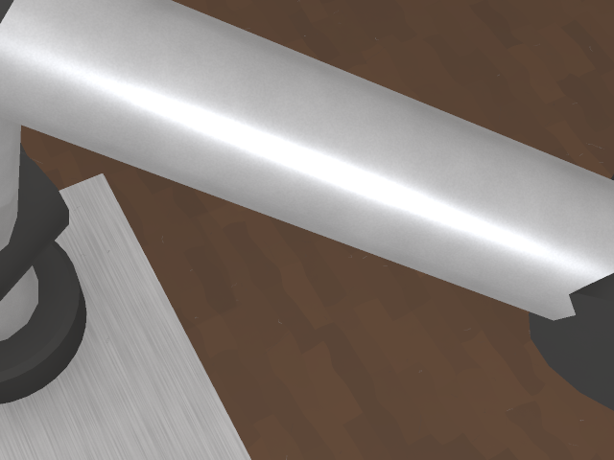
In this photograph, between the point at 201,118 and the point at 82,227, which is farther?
the point at 82,227

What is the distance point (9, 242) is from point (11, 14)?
214 mm

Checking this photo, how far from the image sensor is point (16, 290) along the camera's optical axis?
0.62m

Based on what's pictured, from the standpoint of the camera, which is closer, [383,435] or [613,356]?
[613,356]

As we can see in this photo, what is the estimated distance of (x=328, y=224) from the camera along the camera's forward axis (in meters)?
0.43

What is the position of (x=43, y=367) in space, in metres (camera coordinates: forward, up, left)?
(0.643, -0.076, 0.146)

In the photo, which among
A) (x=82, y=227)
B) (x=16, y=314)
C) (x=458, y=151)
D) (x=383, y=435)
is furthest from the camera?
(x=383, y=435)

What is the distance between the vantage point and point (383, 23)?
5.992 ft

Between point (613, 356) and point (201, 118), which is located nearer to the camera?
point (201, 118)

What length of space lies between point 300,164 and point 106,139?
6.8 centimetres

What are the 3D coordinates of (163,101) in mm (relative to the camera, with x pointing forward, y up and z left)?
(395, 44, 49)

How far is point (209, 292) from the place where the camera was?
61.68 inches

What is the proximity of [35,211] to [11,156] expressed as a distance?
99 millimetres

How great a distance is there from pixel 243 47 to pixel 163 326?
1.009 ft

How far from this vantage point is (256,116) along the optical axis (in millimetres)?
402

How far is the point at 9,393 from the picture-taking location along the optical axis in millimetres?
644

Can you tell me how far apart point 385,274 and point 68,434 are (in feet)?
3.18

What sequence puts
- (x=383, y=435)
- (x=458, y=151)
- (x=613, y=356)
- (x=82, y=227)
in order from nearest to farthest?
(x=458, y=151), (x=613, y=356), (x=82, y=227), (x=383, y=435)

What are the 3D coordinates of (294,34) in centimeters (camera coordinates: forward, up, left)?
(181.3, 30.7, 2.0)

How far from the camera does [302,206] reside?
0.42 meters

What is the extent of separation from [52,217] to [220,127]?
220 mm

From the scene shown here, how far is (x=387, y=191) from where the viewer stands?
416mm

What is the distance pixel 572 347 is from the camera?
1.541 feet
